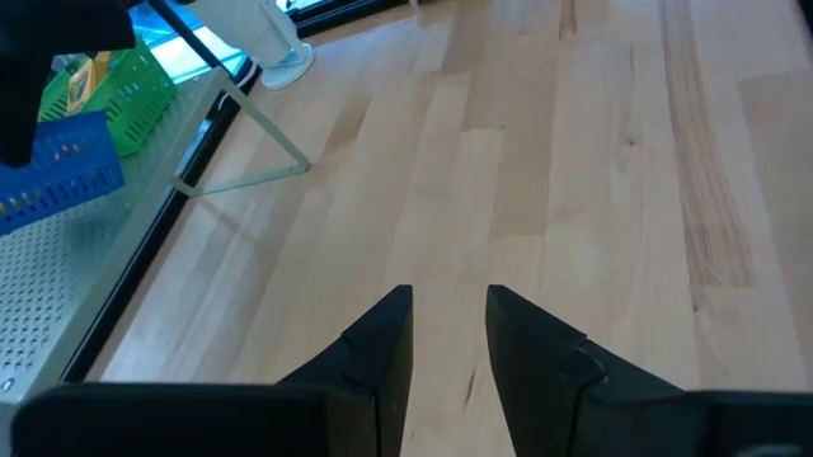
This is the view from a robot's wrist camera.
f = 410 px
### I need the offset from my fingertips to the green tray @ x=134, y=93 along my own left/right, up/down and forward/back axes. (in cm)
left by 26.4 cm; up by 4.8 cm; forward by 29.7 cm

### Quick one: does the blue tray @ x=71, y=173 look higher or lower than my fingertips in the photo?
higher

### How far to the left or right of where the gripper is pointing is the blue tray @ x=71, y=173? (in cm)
left by 26.6 cm

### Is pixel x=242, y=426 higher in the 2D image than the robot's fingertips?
nope

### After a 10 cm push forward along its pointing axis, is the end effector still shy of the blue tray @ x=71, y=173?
yep

